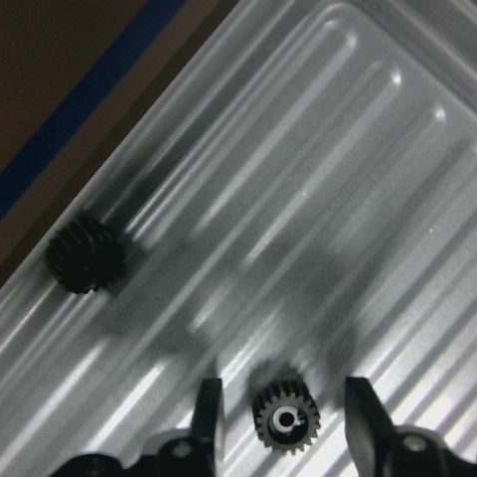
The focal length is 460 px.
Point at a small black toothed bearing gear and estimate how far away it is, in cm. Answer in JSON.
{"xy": [285, 409], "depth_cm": 15.6}
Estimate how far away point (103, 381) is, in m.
0.16
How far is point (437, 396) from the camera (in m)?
0.16
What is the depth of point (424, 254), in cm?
16.2
